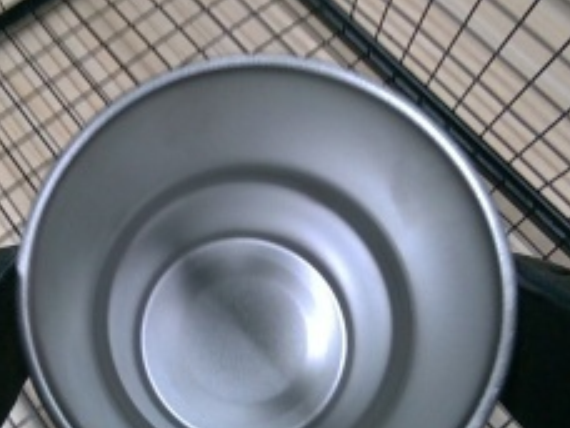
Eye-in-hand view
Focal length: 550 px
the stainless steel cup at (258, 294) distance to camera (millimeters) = 116
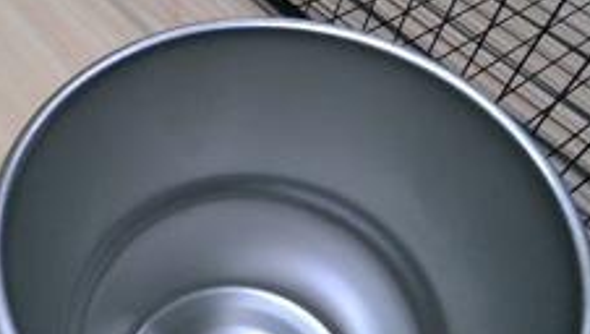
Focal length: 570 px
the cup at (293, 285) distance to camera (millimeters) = 126
